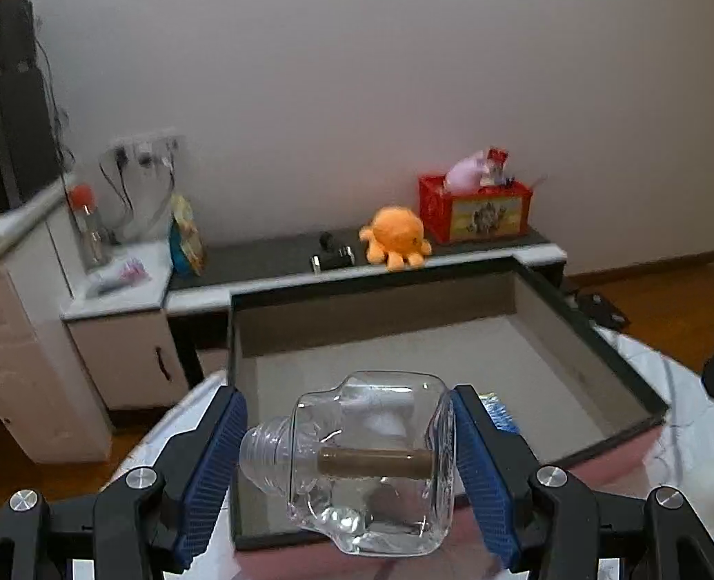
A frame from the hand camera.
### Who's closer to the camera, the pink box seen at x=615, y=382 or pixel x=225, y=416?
pixel x=225, y=416

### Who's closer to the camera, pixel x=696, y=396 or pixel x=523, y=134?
pixel x=696, y=396

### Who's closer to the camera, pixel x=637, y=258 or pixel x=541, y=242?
pixel x=541, y=242

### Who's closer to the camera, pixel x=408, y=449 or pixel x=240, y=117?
pixel x=408, y=449

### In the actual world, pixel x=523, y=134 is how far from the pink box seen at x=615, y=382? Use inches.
52

